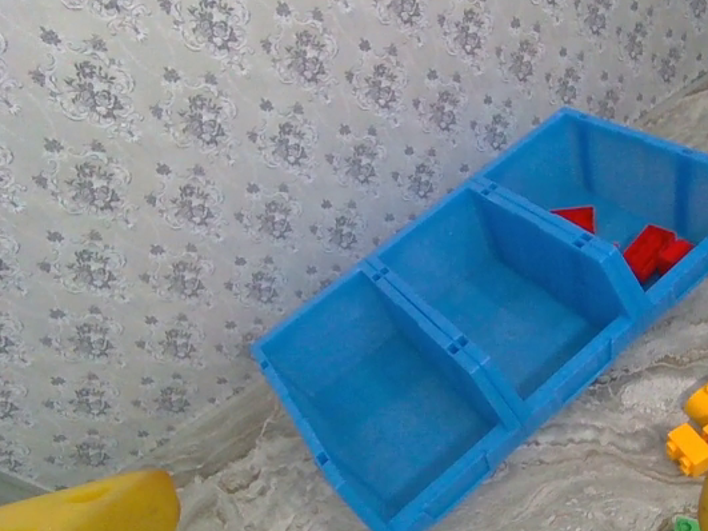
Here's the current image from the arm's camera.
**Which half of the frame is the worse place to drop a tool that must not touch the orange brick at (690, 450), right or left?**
right

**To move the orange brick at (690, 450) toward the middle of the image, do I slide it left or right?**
left

